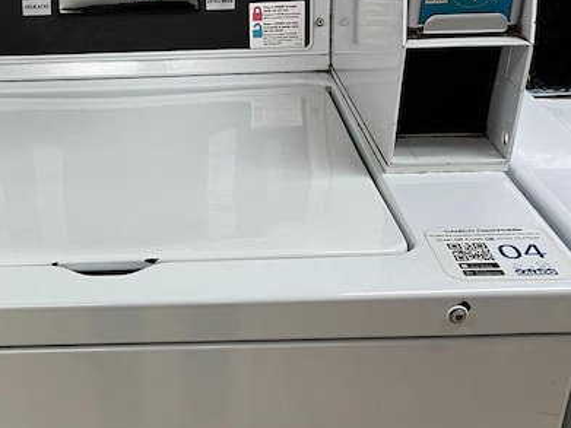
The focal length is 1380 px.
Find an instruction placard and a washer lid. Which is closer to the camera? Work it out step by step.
Instruction placard: pixel (498, 254), depth ≈ 103.9 cm
Washer lid: pixel (114, 184), depth ≈ 116.6 cm
Comparison: 103.9 < 116.6
Closer to the camera: instruction placard
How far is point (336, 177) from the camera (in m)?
1.159
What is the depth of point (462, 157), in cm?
116.5
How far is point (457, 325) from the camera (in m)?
1.007
